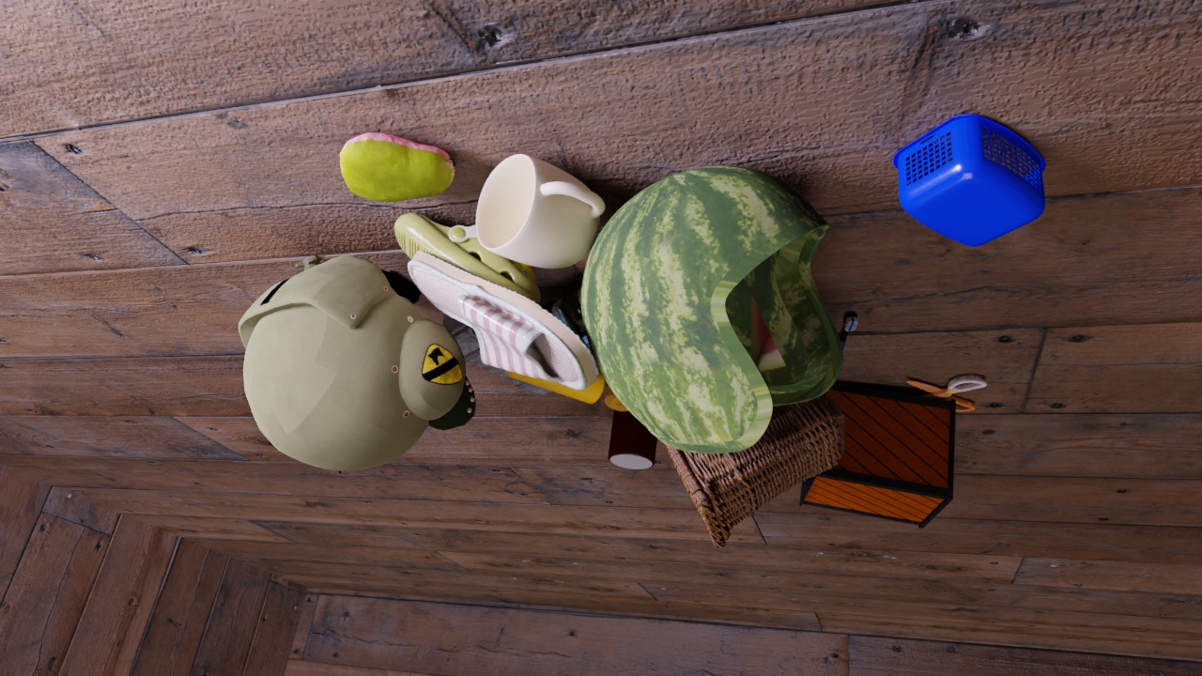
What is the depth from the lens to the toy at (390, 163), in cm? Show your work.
Edge pixels: (339, 166), (454, 167)
True size parallel to the image plane ~ 11.2 cm
Apparent size = sqrt((454 - 339)**2 + (167 - 166)**2) = 115 px
Focal length ~ 860 px
Distance from the camera = focal length * true size / apparent size = 860 * 11.2 / 115 = 83.8 cm
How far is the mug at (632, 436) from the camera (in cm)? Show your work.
Edge pixels: (627, 411), (627, 468)
True size parallel to the image plane ~ 9.1 cm
Apparent size = 468 - 411 = 57 px
Distance from the camera = focal length * true size / apparent size = 860 * 9.1 / 57 = 137.3 cm
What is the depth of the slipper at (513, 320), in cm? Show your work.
Edge pixels: (413, 281), (595, 362)
True size parallel to the image plane ~ 20.0 cm
Apparent size = sqrt((595 - 413)**2 + (362 - 281)**2) = 199 px
Distance from the camera = focal length * true size / apparent size = 860 * 20.0 / 199 = 86.4 cm
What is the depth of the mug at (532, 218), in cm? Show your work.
Edge pixels: (480, 191), (594, 241)
True size parallel to the image plane ~ 11.9 cm
Apparent size = sqrt((594 - 480)**2 + (241 - 191)**2) = 124 px
Distance from the camera = focal length * true size / apparent size = 860 * 11.9 / 124 = 82.5 cm
